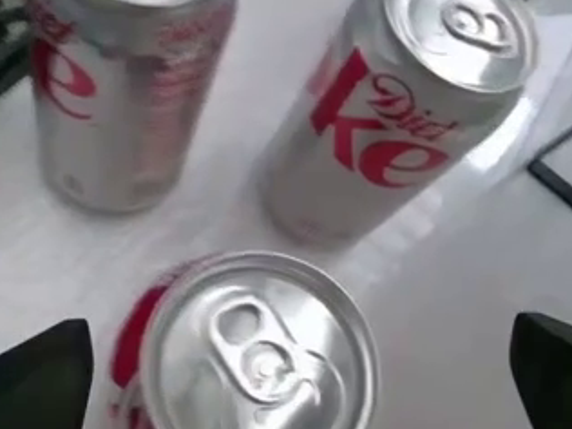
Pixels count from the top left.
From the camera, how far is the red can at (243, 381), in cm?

Approximately 12.7cm.

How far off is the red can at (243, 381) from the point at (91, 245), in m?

That's roughly 0.151m.

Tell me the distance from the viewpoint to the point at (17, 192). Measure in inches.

Maybe 10.0in.

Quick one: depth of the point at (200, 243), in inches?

It's about 10.7in away.

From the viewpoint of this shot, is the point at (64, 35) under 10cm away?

no

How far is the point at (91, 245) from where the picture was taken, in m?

0.255m.

